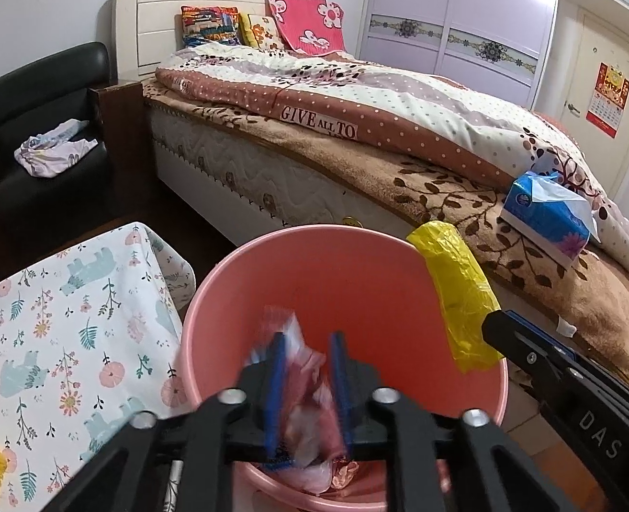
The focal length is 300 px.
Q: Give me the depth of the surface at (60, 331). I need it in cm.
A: about 17.5 cm
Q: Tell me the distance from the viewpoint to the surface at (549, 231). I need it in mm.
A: about 308 mm
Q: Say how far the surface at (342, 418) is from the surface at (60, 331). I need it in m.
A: about 0.247 m
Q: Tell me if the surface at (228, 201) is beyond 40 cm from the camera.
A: yes
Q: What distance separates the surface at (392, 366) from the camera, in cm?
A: about 28.9 cm
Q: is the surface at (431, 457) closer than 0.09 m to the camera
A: yes
